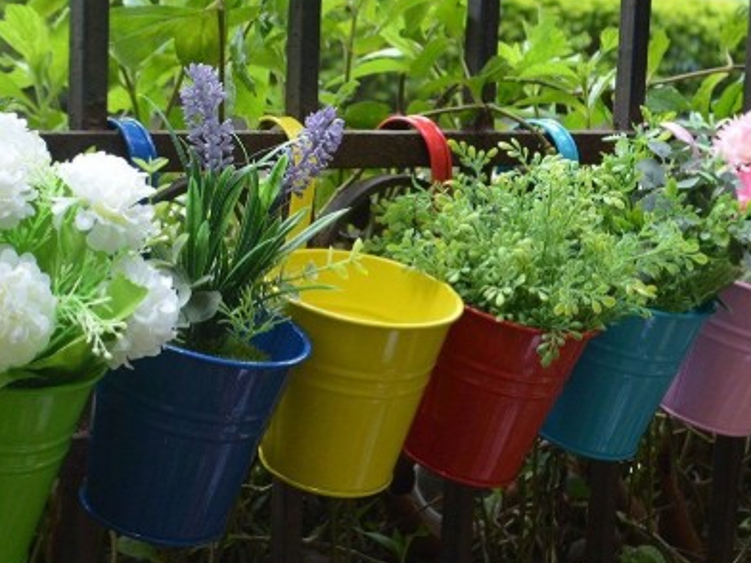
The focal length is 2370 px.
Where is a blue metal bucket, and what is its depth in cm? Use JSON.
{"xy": [182, 439], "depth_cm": 107.9}
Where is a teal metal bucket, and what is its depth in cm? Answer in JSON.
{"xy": [621, 383], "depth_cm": 128.2}
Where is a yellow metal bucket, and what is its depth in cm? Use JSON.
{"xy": [355, 370], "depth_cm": 114.2}
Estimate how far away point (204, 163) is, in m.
1.11
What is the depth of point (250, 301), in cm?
109.3
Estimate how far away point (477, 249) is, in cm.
120.3
